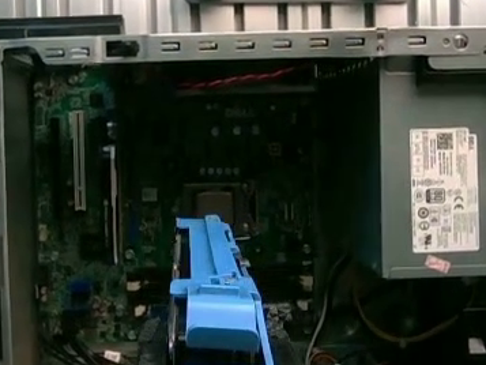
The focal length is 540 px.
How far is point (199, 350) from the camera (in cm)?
13.2
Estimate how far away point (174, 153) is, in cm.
47.2
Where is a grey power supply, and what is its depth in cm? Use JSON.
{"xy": [441, 181], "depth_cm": 33.4}
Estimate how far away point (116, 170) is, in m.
0.402
